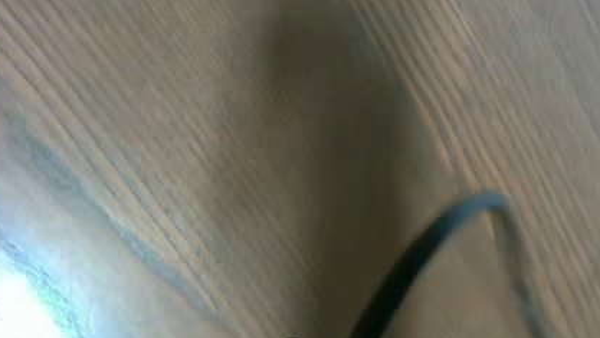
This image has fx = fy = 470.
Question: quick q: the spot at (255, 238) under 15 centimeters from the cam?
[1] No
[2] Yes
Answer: [1] No

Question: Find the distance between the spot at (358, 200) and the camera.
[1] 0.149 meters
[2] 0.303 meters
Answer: [2] 0.303 meters

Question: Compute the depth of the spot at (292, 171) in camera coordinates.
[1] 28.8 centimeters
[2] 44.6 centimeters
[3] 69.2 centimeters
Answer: [1] 28.8 centimeters

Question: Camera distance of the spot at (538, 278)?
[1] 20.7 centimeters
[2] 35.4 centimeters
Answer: [2] 35.4 centimeters

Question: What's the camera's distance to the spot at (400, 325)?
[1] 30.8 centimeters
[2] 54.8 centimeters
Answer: [1] 30.8 centimeters

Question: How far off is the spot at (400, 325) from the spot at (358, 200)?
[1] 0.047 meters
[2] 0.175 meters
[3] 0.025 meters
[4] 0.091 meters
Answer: [4] 0.091 meters

